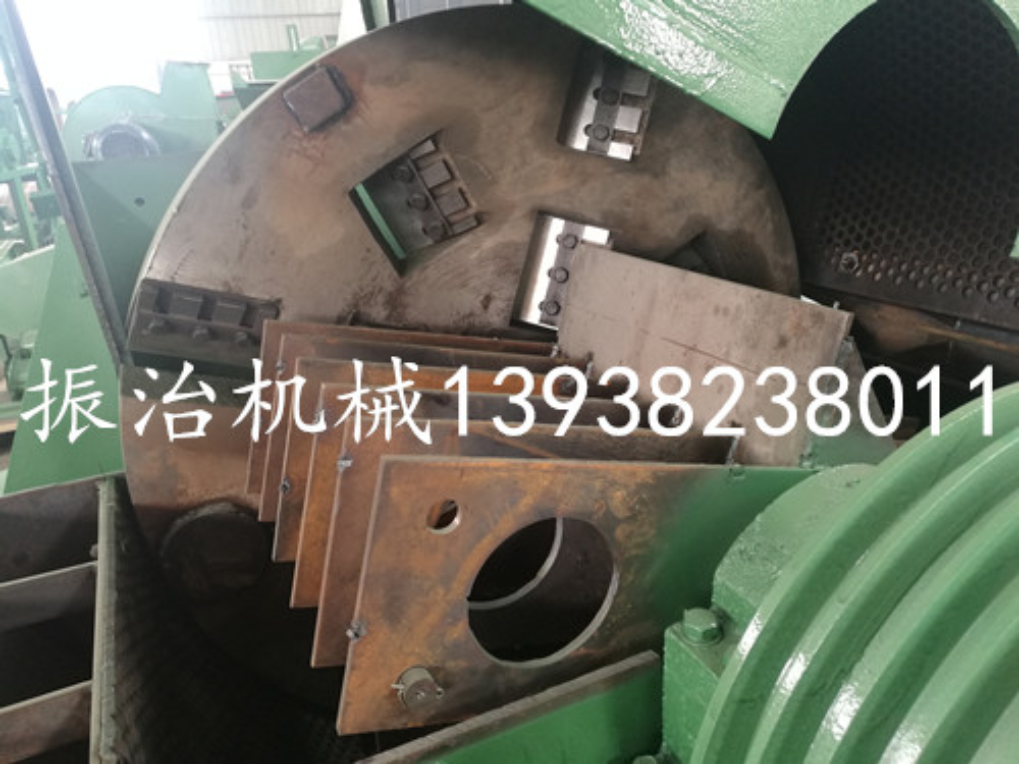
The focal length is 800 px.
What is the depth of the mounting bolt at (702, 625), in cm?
57.7
